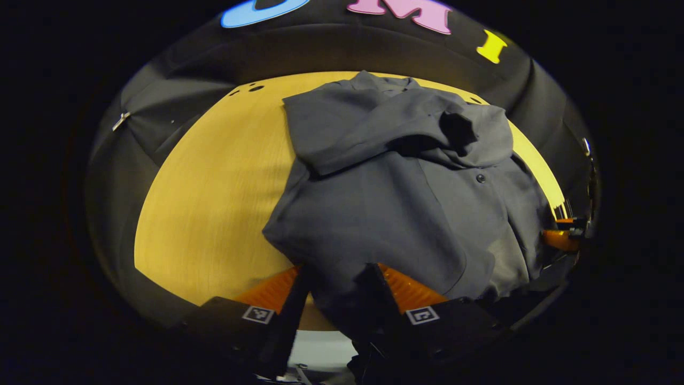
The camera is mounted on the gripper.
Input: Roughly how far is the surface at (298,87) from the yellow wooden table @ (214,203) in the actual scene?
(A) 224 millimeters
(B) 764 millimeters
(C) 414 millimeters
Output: (C)
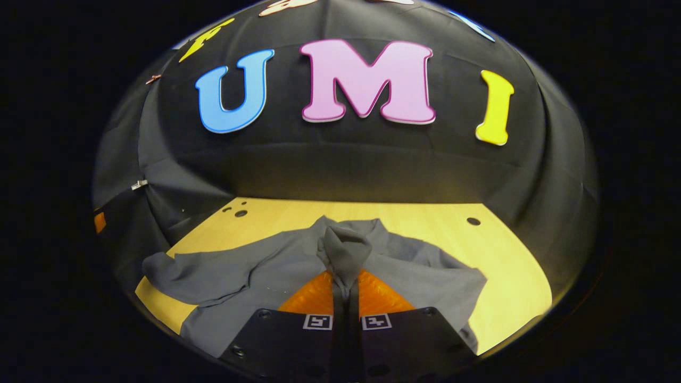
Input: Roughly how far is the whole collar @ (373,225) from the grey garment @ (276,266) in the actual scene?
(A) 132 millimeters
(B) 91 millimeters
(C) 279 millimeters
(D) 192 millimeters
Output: (C)
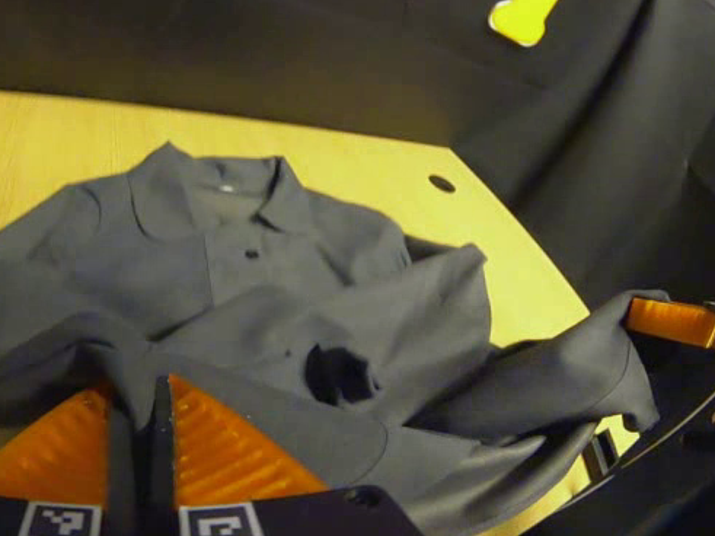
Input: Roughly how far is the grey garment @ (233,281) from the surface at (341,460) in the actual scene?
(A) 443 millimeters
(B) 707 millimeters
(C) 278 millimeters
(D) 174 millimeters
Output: (C)
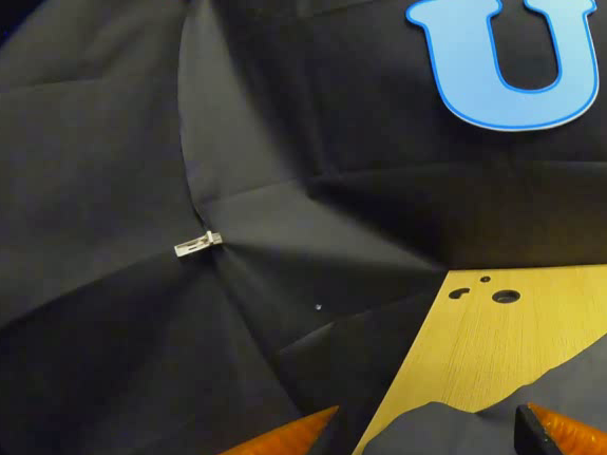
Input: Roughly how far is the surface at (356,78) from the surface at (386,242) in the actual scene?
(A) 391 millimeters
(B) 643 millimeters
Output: (A)
